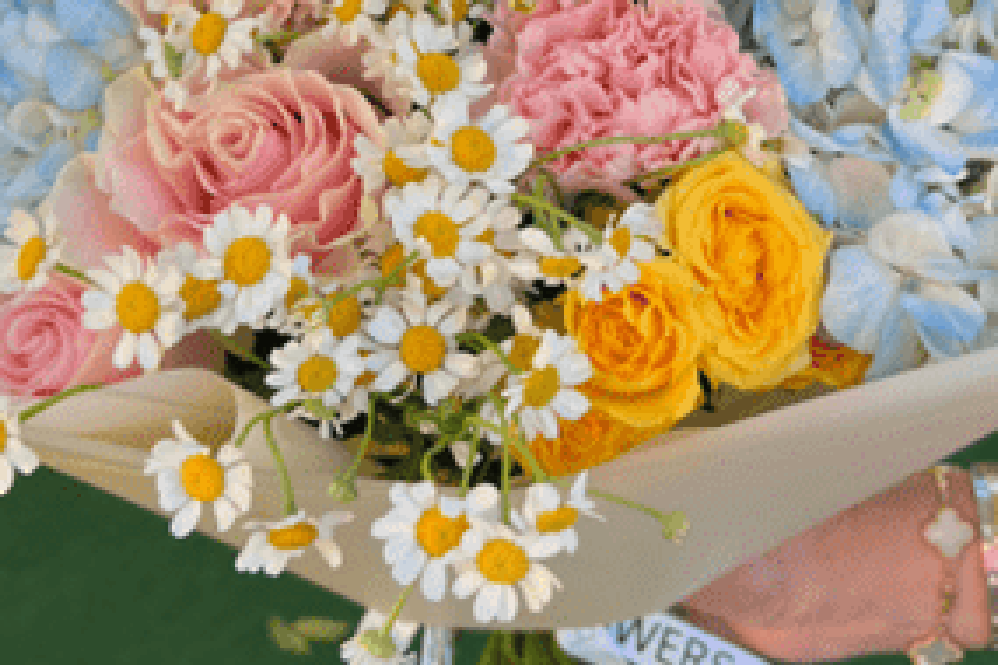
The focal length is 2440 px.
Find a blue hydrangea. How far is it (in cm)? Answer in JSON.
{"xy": [968, 82], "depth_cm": 60.4}
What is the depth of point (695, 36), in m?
0.60
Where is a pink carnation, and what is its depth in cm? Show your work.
Pixel: (628, 78)
Endpoints: (502, 78), (779, 89)
Apparent span = sqrt((779 - 502)^2 + (89 - 78)^2) = 277 px
True span: about 6.7 cm
Distance from the camera = focal length * true span / apparent span = 2440 * 6.7 / 277 = 59.0 cm
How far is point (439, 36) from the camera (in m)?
0.58
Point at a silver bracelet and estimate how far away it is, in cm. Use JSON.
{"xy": [996, 558], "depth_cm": 73.8}
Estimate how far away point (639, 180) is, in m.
0.61
